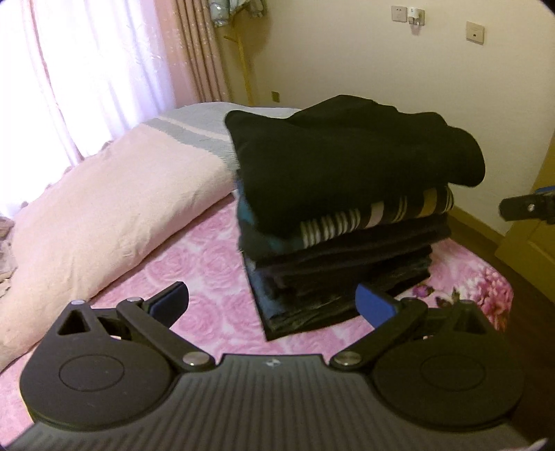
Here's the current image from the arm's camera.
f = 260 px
Has the spot at (93, 69) got more than 200 cm of space between it and the camera? (yes/no) no
Has the flowered sheet near (194, 264) got more than 100 cm of space between it and the camera? (yes/no) no
Has the spot at (435, 102) got more than 60 cm of space between it and the camera? (yes/no) yes
